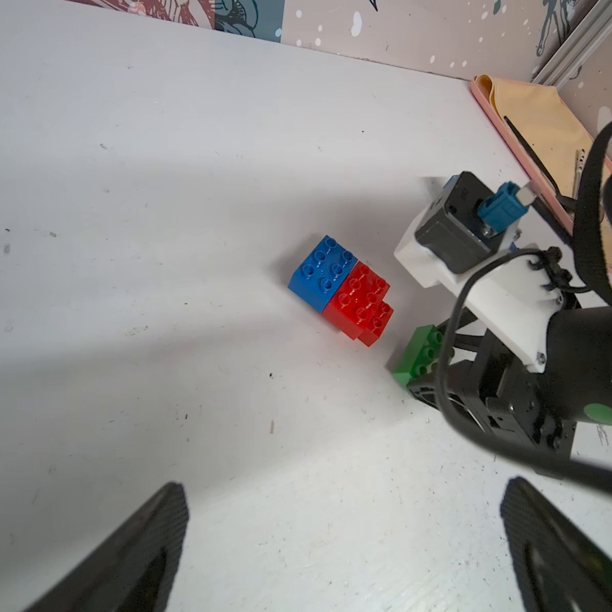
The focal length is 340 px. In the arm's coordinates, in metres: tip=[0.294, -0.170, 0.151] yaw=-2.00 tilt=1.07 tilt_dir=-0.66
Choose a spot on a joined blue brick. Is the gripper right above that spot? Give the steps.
Joined blue brick: at (325, 269)
Going straight down, the gripper lands at: (253, 510)
Gap right in the picture ≈ 0.028 m
Gap up in the picture ≈ 0.152 m
Picture right, in the arm's axes = (cos(yaw), sin(yaw)) = (cos(-2.00), sin(-2.00)) = (-0.416, -0.909)
Picture up, in the arm's axes = (-sin(yaw), cos(yaw)) = (0.909, -0.416)
Move = gap right * picture right + gap up * picture up = 0.028 * (-0.416, -0.909) + 0.152 * (0.909, -0.416) = (0.127, -0.089) m
Goal = tip + move = (0.294, -0.170) + (0.127, -0.089) = (0.421, -0.259) m
Distance to move = sqrt(0.127^2 + (-0.089)^2) = 0.155 m
Lined up (within 0.02 m)? 0.155 >= 0.02, so no
